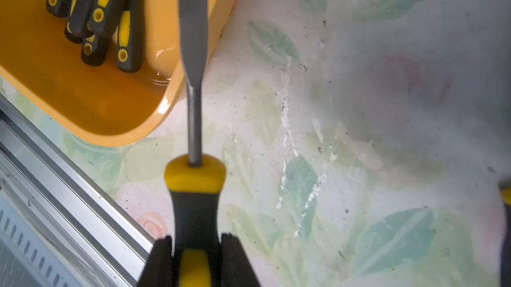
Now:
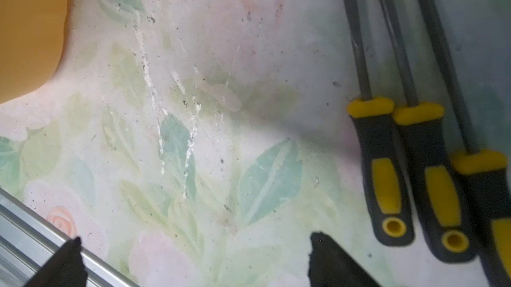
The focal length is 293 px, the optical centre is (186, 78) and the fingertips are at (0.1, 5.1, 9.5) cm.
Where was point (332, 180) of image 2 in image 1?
[464, 254]
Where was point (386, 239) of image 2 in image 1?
out of view
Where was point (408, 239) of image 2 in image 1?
out of view
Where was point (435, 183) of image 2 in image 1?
out of view
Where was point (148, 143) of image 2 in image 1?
[269, 177]
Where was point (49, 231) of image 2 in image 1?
[137, 232]
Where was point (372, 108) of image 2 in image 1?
out of view
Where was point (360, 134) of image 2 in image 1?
out of view
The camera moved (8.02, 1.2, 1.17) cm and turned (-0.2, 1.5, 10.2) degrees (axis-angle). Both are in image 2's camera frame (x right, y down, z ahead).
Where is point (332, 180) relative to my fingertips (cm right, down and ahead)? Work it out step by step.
In image 1: (464, 254)
Lens distortion: small
Without the rotation = (464, 254) rotated by (0.2, -1.5, -10.2) degrees = (475, 198)
Shift in x = 475 - 332 = 143 px
Pixels from centre = 475 - 186 = 289 px
Depth = (focal length * move right - pixels from centre * move ahead) / shift = (293 * 8.02 - 289 * 1.17) / 143 = (2349.86 - 338.13) / 143 = 2011.73 / 143 = 14.1 cm
Right of the camera ≈ 7.0 cm
Down from the camera ≈ 4.6 cm
From the fingertips = (right, down, depth) - fingertips = (7.0, 4.6, 14.1) - (0.1, 5.1, 9.5) = (6.9, -0.5, 4.6) cm
Between the fingers? no
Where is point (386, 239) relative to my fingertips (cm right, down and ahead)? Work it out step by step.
In image 1: out of view, so can't triangulate
Depth by eye ≈ 12.5 cm
Right of the camera ≈ 8.6 cm
Down from the camera ≈ 6.4 cm
From the fingertips = (right, down, depth) - fingertips = (8.6, 6.4, 12.5) - (0.1, 5.1, 9.5) = (8.5, 1.3, 3.0) cm
Between the fingers? no
